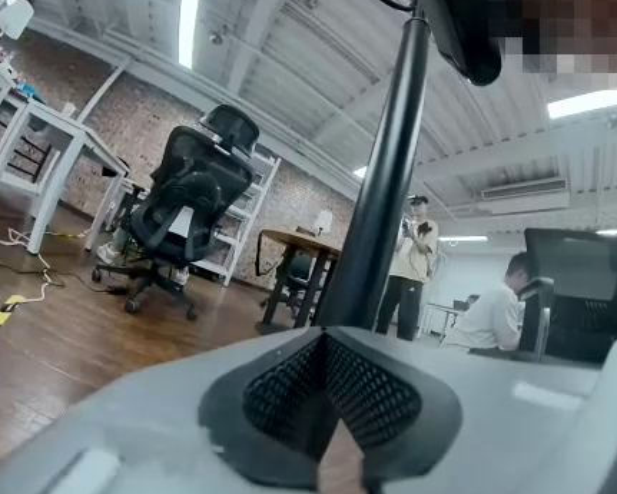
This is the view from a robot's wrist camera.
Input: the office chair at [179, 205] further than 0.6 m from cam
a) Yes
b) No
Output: a)
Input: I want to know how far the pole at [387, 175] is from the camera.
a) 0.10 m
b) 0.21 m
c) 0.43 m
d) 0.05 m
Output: b)
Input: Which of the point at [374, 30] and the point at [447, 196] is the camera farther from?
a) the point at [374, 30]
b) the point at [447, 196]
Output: b)
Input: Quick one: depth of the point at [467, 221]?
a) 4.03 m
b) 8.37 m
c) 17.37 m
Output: a)
